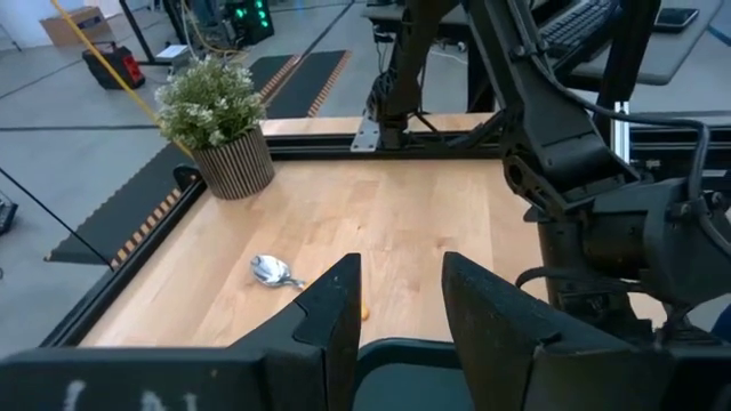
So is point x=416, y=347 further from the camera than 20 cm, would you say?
Yes
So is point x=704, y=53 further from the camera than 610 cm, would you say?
No
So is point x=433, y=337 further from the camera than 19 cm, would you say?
Yes
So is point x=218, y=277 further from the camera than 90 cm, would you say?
No
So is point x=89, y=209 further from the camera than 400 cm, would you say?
No
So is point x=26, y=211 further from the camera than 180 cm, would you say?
Yes
